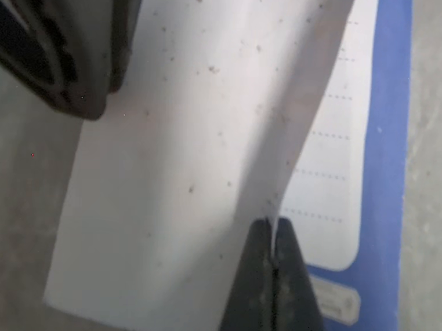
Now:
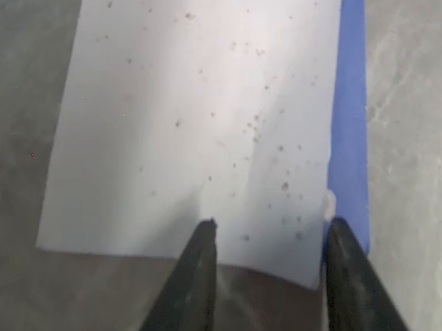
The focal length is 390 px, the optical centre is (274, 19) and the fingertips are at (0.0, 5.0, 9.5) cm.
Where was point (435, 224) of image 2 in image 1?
out of view
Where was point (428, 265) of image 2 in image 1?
out of view
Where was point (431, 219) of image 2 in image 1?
out of view
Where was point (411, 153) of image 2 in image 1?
out of view
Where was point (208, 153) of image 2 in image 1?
[221, 227]
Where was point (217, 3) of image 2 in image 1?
[244, 58]
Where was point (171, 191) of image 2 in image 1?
[179, 264]
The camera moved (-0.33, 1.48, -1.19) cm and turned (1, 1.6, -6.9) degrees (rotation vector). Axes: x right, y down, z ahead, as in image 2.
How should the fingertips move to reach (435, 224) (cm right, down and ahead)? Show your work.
In image 1: out of view, so can't triangulate
Depth by eye ≈ 10.3 cm
Right of the camera ≈ 4.3 cm
Down from the camera ≈ 5.1 cm
From the fingertips = (right, down, depth) − fingertips = (4.3, 5.1, 10.3) − (0.0, 5.0, 9.5) = (4.3, 0.1, 0.8) cm
Would closing now pinch that exact spot? maybe
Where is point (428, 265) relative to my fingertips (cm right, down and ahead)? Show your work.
In image 1: out of view, so can't triangulate
Depth by eye ≈ 10.1 cm
Right of the camera ≈ 4.0 cm
Down from the camera ≈ 6.0 cm
From the fingertips = (right, down, depth) − fingertips = (4.0, 6.0, 10.1) − (0.0, 5.0, 9.5) = (4.0, 1.0, 0.6) cm
Would closing now pinch that exact spot? maybe
